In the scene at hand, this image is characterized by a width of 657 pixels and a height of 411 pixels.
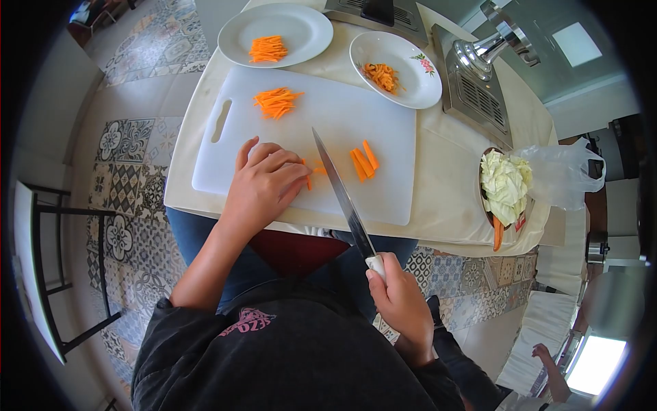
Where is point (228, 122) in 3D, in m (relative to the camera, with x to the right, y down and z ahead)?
(-0.158, -0.135, 0.275)

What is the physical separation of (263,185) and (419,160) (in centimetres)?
27.8

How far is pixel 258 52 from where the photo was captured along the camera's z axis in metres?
0.275

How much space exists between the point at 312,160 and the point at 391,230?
0.580 ft

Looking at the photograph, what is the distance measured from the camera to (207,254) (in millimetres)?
241

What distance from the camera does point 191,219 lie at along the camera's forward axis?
31.6 cm

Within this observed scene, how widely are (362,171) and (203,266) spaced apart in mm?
270

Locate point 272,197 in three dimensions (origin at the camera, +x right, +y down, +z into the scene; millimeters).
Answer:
(-68, -15, 235)

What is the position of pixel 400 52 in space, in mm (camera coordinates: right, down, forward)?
(153, -356, 355)

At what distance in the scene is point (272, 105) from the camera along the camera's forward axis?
28.0 cm

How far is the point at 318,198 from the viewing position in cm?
30.0

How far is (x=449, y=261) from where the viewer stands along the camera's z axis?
121.5 centimetres

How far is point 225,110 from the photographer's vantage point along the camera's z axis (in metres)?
0.276

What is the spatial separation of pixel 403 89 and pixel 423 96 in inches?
1.70

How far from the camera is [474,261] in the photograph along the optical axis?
128.2 cm

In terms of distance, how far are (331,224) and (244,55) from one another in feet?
1.105

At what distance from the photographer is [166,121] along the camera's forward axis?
2.864 feet
